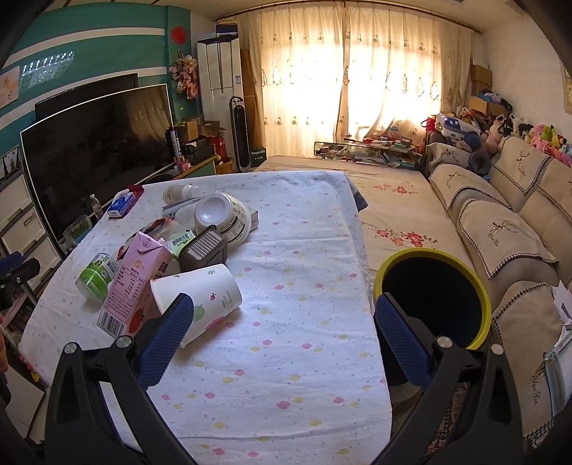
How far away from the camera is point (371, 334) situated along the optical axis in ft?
0.67

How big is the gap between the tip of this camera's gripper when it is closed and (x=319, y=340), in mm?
109

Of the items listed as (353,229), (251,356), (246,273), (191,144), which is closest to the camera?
(251,356)

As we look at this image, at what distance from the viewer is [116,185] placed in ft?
4.44

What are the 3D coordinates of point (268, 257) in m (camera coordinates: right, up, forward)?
(-0.021, -0.032, 0.310)

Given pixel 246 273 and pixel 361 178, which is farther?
pixel 361 178

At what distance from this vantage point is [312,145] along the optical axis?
2.67 metres

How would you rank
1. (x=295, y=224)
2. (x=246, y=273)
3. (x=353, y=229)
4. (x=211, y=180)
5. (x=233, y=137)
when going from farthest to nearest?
(x=233, y=137), (x=211, y=180), (x=353, y=229), (x=295, y=224), (x=246, y=273)

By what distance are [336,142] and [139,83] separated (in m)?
2.25

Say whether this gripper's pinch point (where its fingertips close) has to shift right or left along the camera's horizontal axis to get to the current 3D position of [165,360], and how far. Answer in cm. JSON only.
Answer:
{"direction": "left", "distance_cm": 4.8}

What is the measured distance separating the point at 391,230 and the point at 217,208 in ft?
3.81

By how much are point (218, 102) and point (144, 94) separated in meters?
0.98

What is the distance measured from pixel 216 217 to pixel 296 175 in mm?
265

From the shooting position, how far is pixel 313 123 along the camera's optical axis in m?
2.52

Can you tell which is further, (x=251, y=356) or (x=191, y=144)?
(x=191, y=144)

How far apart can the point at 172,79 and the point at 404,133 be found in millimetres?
2765

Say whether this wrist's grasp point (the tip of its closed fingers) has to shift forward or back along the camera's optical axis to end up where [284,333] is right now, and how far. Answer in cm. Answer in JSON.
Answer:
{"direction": "forward", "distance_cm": 8.4}

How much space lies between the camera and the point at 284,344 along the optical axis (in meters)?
0.20

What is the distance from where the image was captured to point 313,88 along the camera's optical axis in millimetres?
2253

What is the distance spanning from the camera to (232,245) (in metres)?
0.32

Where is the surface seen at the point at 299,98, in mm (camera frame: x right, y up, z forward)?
(194, 1711, 2369)

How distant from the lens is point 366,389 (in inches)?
6.10

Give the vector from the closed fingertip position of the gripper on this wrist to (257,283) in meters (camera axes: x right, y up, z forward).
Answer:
(-0.034, -0.025, 0.143)

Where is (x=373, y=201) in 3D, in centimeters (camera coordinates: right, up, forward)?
(65.3, 24.0, 149.4)

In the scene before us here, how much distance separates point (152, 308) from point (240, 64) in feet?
8.95

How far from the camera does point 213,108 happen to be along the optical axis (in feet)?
7.14

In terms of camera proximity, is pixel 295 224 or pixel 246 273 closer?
pixel 246 273
